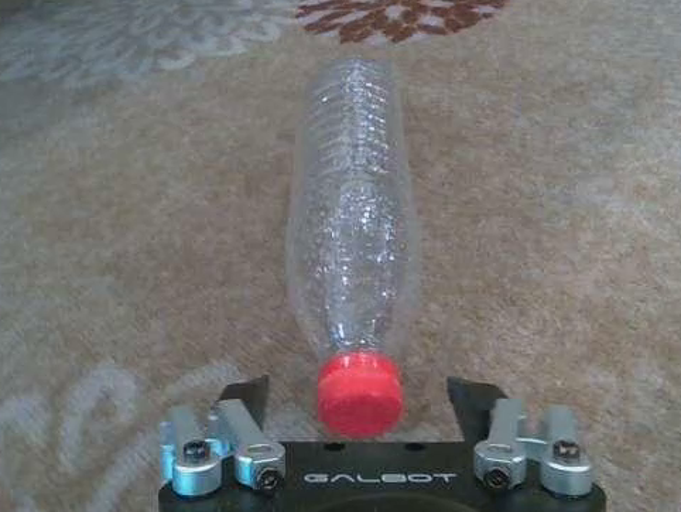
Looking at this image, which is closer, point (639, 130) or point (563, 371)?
point (563, 371)

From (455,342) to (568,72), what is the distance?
266mm

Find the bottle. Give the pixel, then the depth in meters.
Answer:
[353,227], 0.222 meters

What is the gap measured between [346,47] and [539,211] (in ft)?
0.888

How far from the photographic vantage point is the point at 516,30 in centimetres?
47.7

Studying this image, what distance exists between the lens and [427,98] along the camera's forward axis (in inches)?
16.35

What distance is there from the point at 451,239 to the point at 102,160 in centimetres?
27.2

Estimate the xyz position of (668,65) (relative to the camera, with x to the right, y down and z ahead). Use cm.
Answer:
(23.8, -13.7, 40.2)

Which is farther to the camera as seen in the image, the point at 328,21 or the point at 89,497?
the point at 328,21

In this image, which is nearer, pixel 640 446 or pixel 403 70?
pixel 640 446

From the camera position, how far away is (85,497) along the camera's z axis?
0.222 m

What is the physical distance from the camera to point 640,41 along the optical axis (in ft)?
1.418

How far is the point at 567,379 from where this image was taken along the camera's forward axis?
0.754ft

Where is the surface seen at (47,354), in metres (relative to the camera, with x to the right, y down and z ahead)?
(-0.152, 0.051, 0.282)

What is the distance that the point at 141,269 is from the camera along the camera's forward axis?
31.9 cm

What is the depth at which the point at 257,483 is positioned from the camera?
0.412 ft

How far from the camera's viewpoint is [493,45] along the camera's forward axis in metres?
0.462

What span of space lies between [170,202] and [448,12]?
33.2cm
